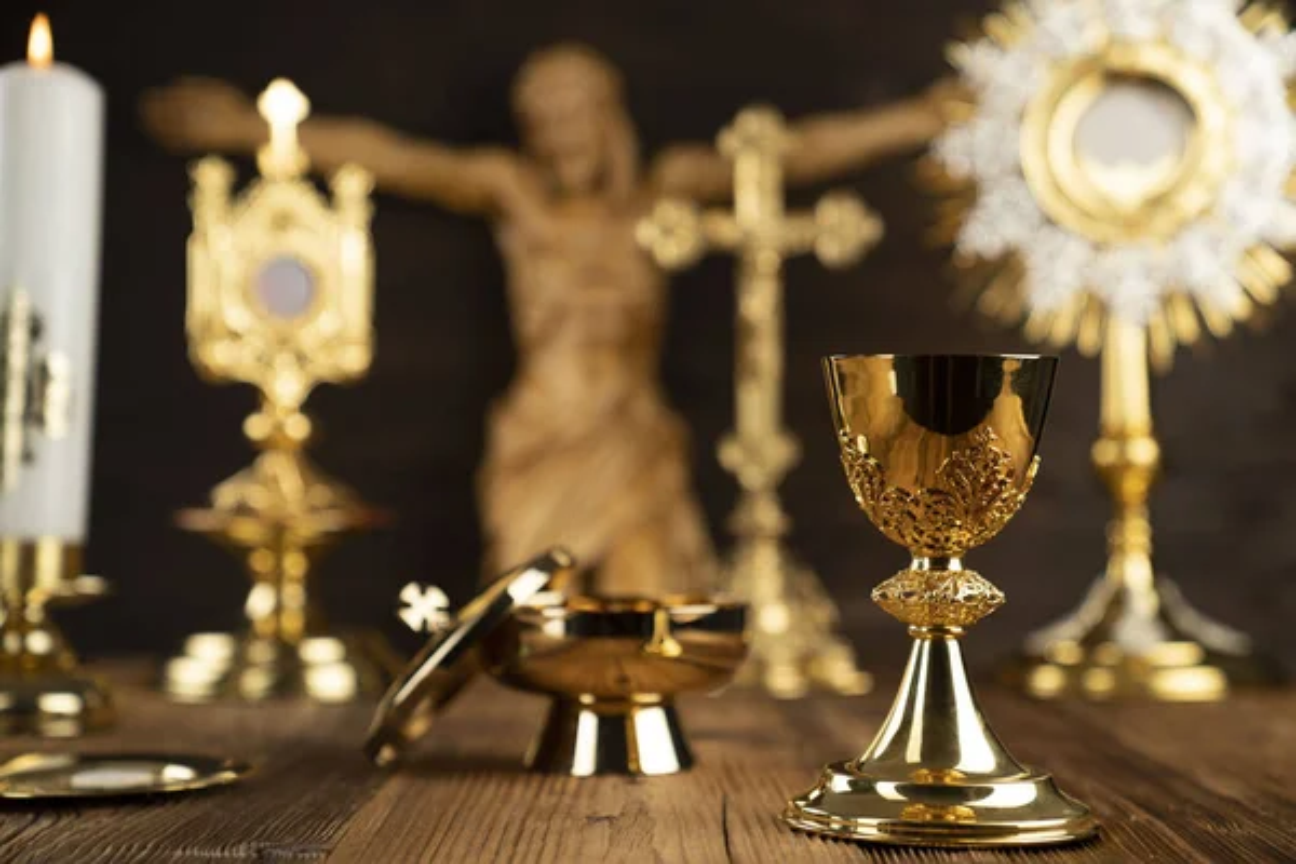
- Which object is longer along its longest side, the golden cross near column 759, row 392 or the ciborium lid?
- The golden cross
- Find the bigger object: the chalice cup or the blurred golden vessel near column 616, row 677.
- The chalice cup
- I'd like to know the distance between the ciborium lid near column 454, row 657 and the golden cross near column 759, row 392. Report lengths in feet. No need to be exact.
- 2 ft
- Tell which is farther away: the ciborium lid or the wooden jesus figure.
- The wooden jesus figure
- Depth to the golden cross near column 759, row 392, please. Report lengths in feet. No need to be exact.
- 6 ft
